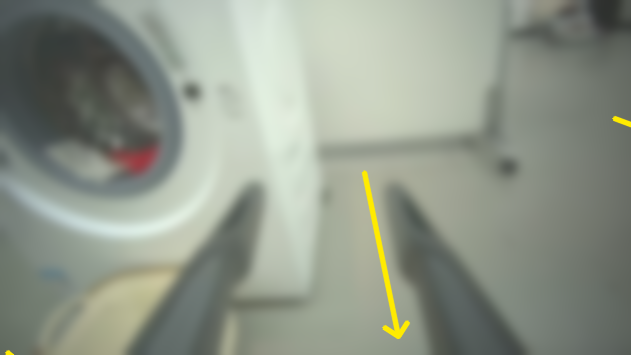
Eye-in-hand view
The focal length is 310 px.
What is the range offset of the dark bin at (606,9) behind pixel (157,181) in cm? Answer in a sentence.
The range offset of the dark bin at (606,9) beyond pixel (157,181) is 179.7 cm.

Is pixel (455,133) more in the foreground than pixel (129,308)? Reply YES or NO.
NO

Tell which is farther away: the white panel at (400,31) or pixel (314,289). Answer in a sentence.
As for the white panel at (400,31) and pixel (314,289), the farther away is the white panel at (400,31).

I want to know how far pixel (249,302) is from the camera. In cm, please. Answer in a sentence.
From the viewpoint of this photo, pixel (249,302) is 66.4 cm away.

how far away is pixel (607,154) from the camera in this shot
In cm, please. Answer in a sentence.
The z-distance from the camera to pixel (607,154) is 93.3 cm.

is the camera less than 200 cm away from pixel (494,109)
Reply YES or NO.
YES

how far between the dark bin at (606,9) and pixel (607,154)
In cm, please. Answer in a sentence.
The straight-line distance between the dark bin at (606,9) and pixel (607,154) is 227.4 cm.

